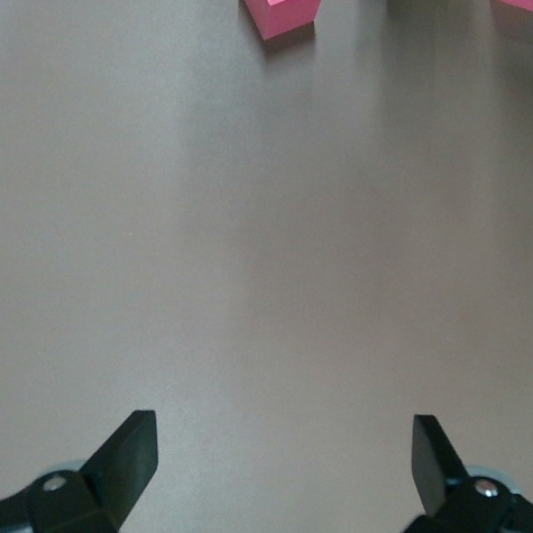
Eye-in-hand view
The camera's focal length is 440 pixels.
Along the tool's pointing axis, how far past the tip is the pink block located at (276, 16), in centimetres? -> 27
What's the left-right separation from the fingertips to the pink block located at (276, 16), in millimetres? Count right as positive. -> -25
